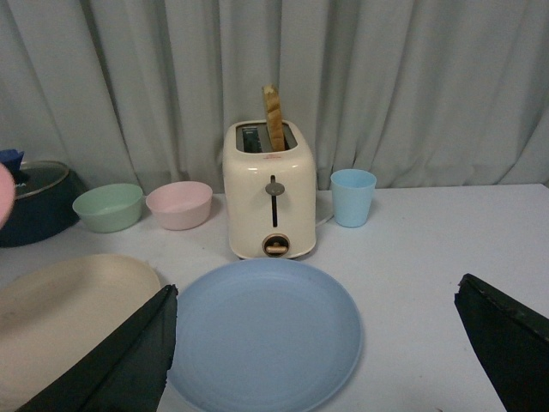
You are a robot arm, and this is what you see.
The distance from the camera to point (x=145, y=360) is 7.9 centimetres.
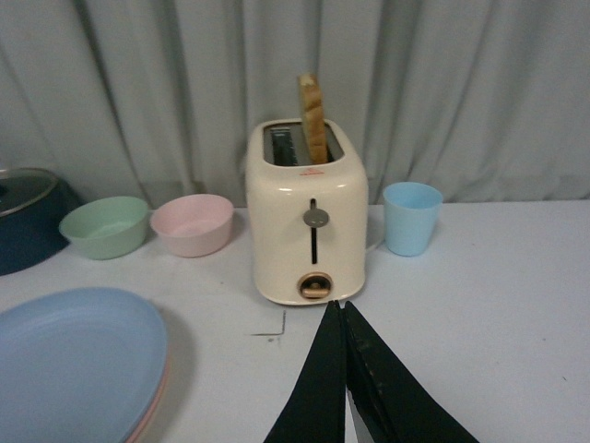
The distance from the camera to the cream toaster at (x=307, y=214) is 34.2 centimetres.
